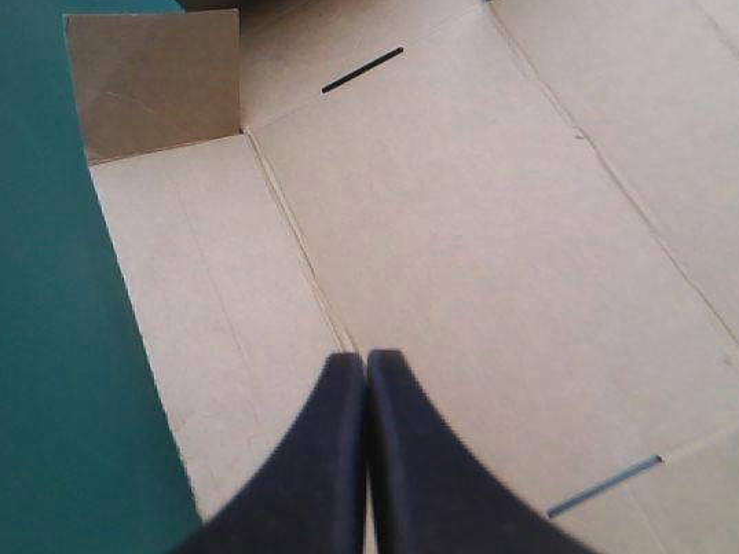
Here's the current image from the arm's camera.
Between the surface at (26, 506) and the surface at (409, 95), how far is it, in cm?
Just about 33.4 cm.
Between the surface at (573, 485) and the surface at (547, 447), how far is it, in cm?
Just about 2.0 cm.
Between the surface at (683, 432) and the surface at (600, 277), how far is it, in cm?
Just about 8.2 cm.
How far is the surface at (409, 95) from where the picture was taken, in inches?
16.5 in or so.
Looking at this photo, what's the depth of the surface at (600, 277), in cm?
Approximately 36.1 cm.
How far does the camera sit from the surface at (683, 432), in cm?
I'd estimate 33.2 cm.
